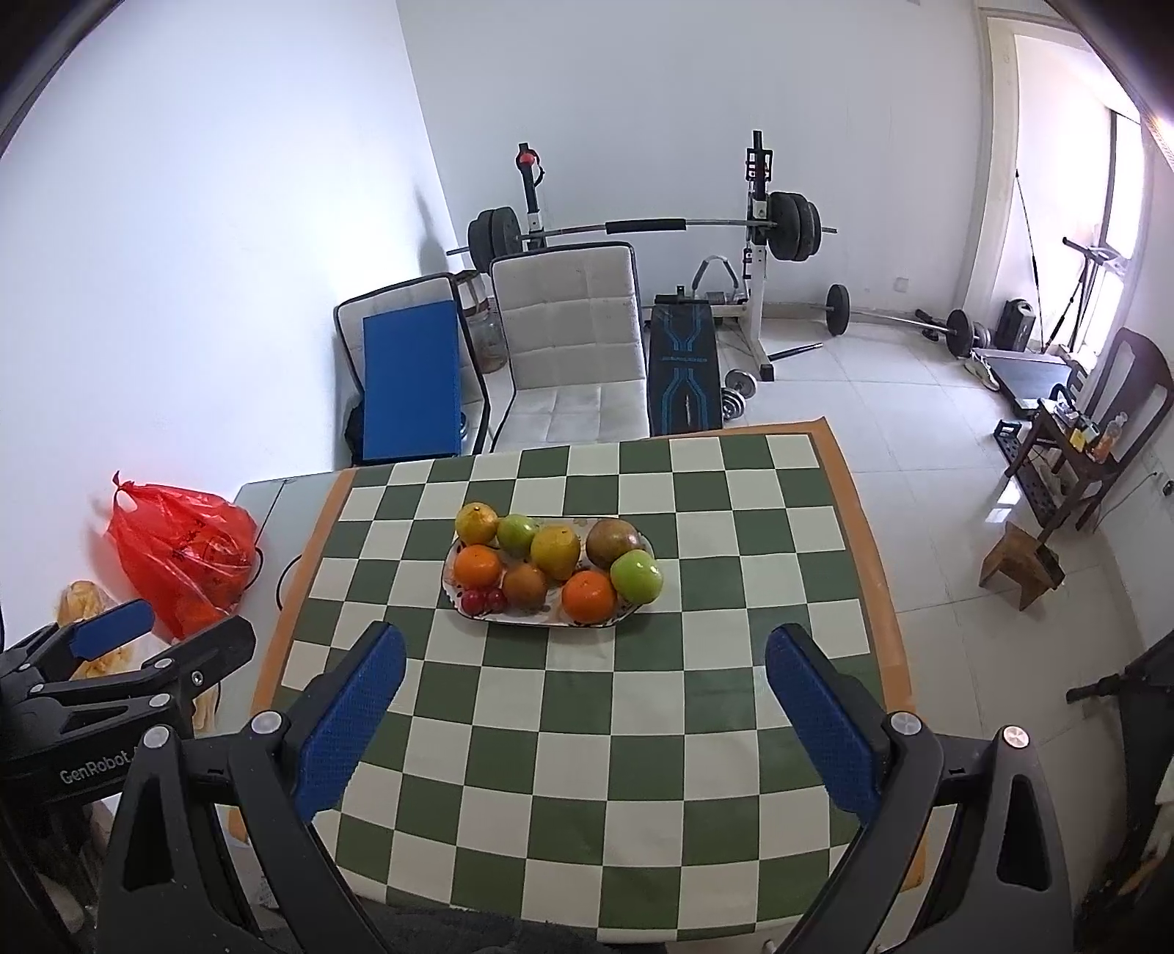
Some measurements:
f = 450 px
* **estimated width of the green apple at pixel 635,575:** 2.1 in
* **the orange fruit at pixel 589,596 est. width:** 2.4 in
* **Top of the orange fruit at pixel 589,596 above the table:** 2.3 in
